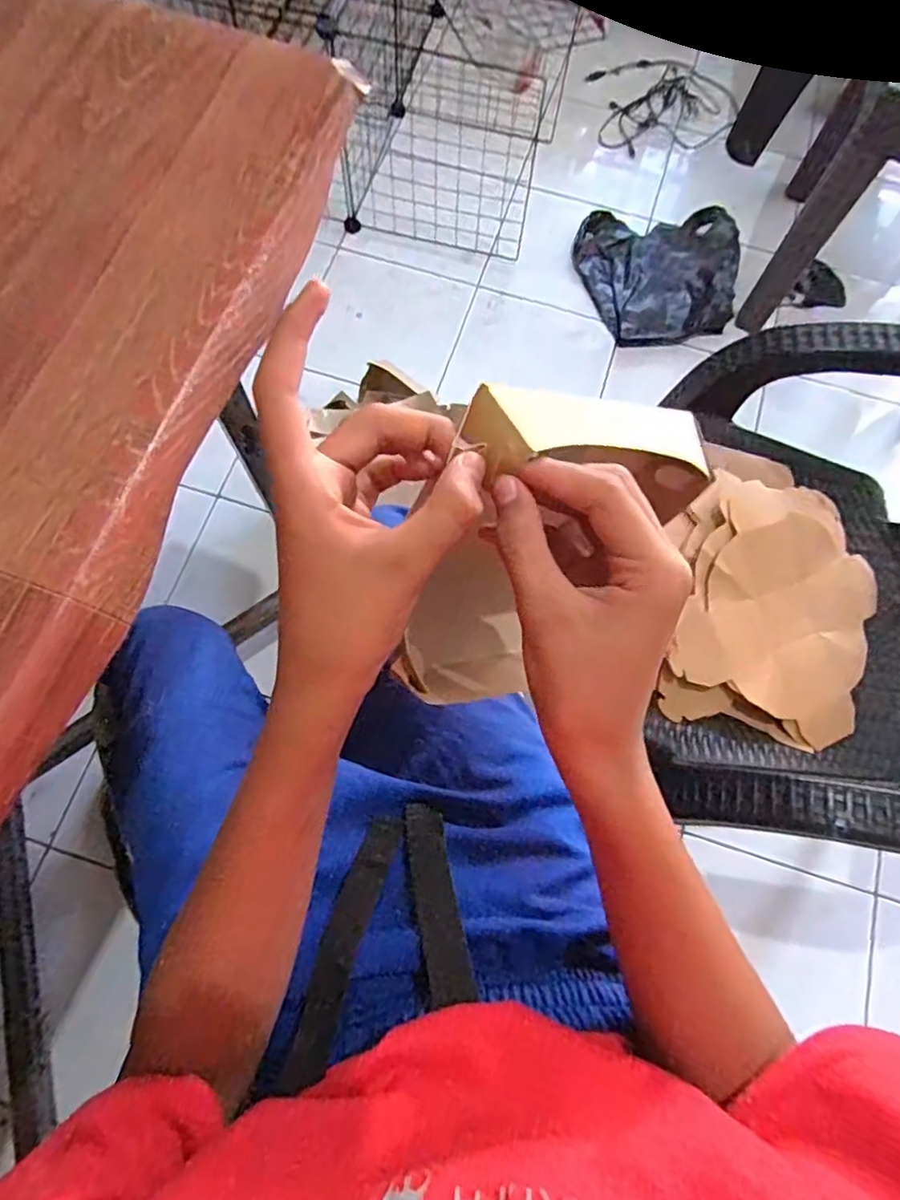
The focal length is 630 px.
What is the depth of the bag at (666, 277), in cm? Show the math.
Edge pixels: (571, 261), (740, 261)
Actual size ≈ 34.9 cm
Size in pixels = 740 - 571 = 169 px
Depth = focal length × actual size / size in pixels = 630 × 34.9 / 169 = 130.1 cm
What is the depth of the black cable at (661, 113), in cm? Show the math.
Edge pixels: (599, 128), (737, 114)
Actual size ≈ 32.3 cm
Size in pixels = √((737 - 599)² + (128 - 114)²) = 139 px
Depth = focal length × actual size / size in pixels = 630 × 32.3 / 139 = 146.4 cm
